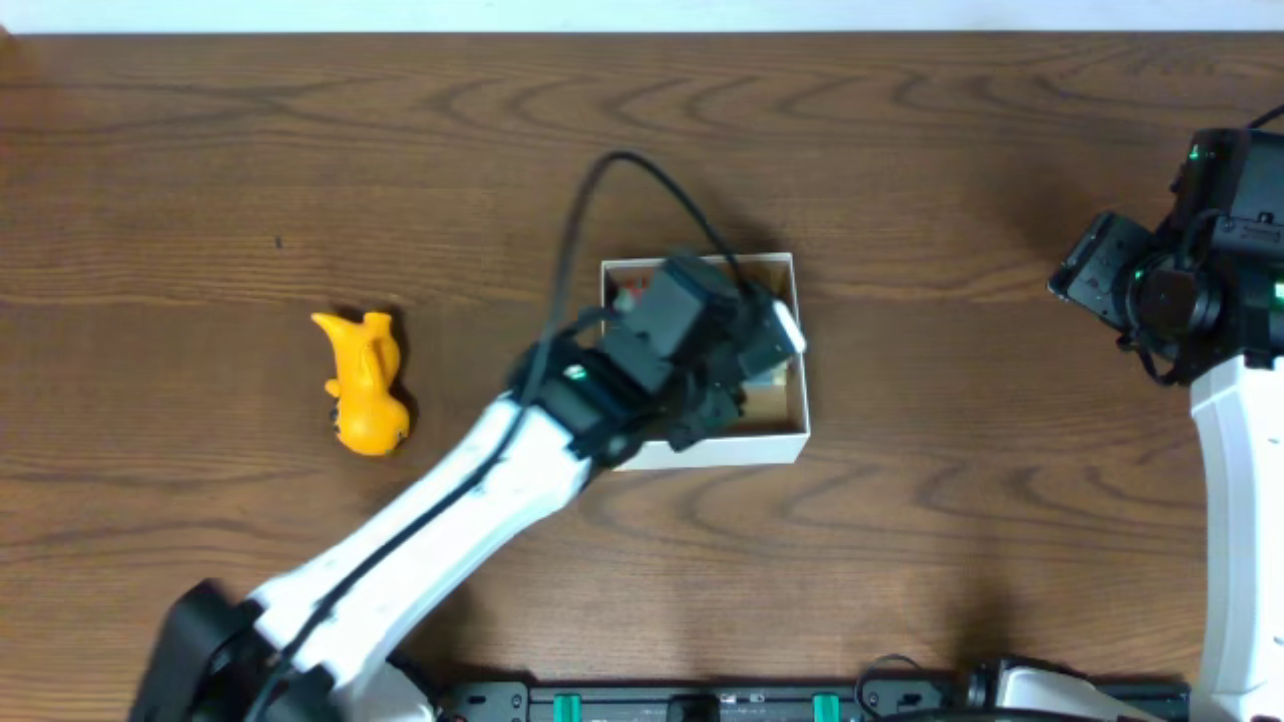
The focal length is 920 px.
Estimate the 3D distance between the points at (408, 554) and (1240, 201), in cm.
48.1
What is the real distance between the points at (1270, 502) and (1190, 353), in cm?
9.5
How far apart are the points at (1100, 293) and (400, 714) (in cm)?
56.5
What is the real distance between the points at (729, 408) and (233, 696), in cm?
37.0
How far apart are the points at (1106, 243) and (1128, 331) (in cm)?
6.4
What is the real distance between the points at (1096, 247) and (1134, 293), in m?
0.06
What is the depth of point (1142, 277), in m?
0.58
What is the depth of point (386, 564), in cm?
43.9
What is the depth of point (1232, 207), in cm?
50.2
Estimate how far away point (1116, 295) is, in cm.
62.4
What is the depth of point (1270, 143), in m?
0.49
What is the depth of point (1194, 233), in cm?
53.4
